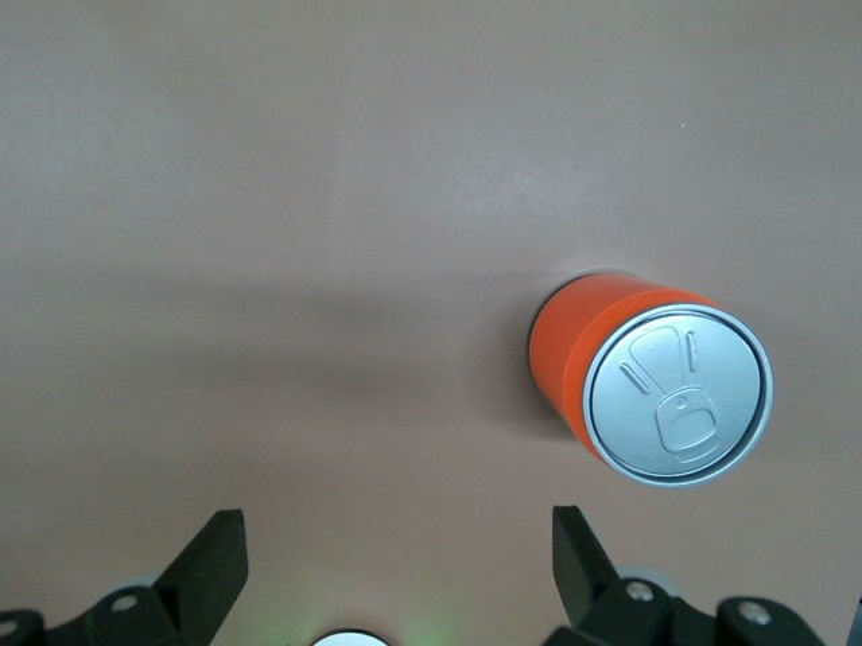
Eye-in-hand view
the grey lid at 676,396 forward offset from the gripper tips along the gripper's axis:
28.5 centimeters
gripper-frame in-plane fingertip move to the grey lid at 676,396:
right: 22.5 centimeters / down: 3.6 centimeters
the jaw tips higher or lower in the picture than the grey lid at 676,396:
lower
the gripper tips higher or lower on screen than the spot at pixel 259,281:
lower
